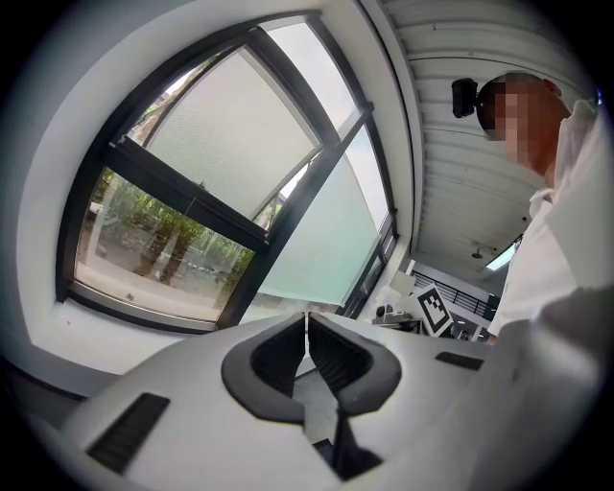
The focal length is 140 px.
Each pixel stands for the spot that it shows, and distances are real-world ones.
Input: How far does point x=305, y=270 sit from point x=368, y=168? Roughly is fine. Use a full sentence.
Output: The direct distance between point x=368, y=168 and point x=305, y=270 works out to 131 cm.
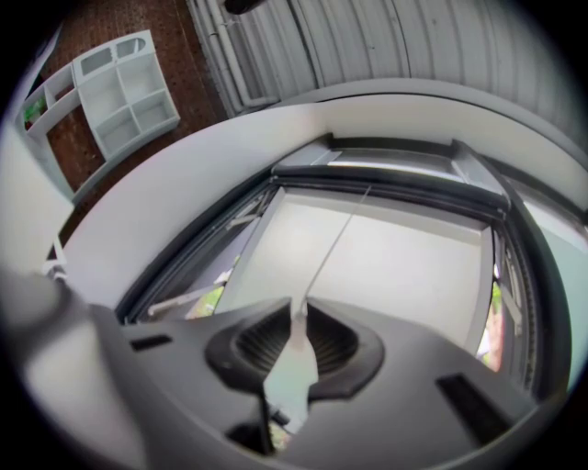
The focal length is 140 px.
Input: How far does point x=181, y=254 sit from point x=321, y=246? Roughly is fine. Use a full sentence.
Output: The direct distance between point x=321, y=246 and point x=181, y=254 works out to 45 cm.
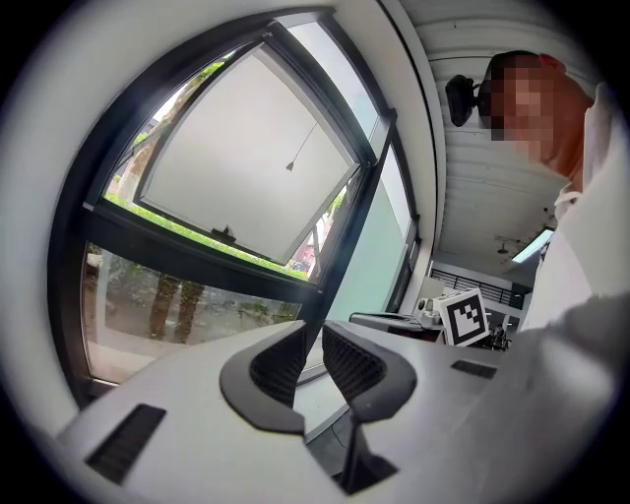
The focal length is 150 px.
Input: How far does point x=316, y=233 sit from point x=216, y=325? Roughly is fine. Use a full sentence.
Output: The direct distance between point x=216, y=325 and point x=316, y=233 works out to 69 cm.
